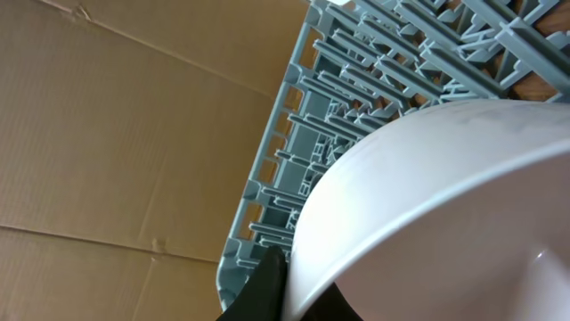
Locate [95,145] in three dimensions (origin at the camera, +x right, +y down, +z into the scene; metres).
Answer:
(-0.349, -0.028, 0.522)

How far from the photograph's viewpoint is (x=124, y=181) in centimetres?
55.0

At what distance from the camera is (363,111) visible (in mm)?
387

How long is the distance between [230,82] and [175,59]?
110 mm

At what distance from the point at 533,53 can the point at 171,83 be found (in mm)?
535

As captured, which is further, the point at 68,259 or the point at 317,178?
the point at 68,259

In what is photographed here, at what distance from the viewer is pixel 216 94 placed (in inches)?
22.84

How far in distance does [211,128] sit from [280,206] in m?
0.23

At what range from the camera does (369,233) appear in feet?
0.20

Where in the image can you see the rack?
(357, 98)

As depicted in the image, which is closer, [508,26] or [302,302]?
[302,302]

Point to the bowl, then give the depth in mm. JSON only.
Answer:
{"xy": [446, 196], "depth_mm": 55}

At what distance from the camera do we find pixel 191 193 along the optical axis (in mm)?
597

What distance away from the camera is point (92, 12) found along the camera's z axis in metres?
0.49

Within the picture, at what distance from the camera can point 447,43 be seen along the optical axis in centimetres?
27.0

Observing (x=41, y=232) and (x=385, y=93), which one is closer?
(x=385, y=93)

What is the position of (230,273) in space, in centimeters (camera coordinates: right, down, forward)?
(-8.8, 17.4, 44.7)

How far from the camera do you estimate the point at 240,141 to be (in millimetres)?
613

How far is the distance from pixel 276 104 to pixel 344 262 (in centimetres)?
39.7
